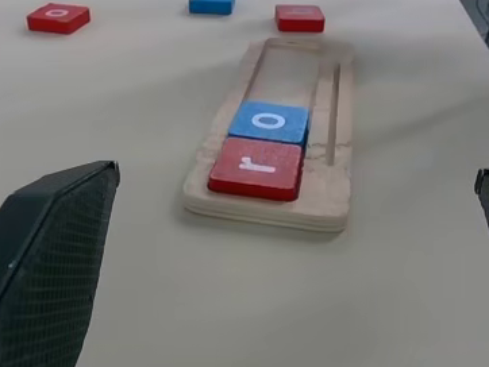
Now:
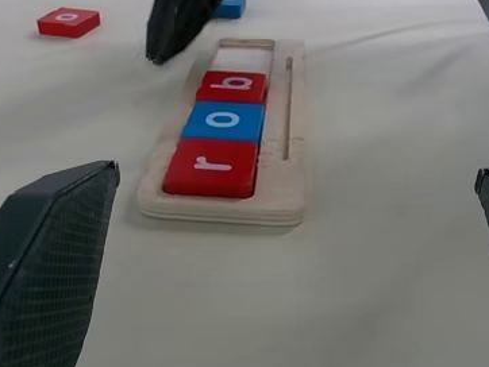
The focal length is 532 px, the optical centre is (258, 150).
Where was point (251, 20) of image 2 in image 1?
[242, 17]
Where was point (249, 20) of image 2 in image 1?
[240, 17]
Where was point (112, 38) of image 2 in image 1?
[107, 34]
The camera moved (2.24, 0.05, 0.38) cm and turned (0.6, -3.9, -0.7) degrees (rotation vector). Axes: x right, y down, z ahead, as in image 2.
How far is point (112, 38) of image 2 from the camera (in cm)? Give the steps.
Match in image 1: (107, 34)
Lens distortion: small
Without the rotation = (107, 34) rotated by (-0.6, 3.9, 0.7) degrees = (147, 40)
Disparity in x = 147 - 112 = 35 px
Pixels from centre = 147 - 258 = -111 px
Depth = (focal length * move right - pixels from centre * move ahead) / disparity = (532 * 2.24 - (-111) * 0.38) / 35 = (1191.68 - (-42.18)) / 35 = 1233.86 / 35 = 35.3 cm
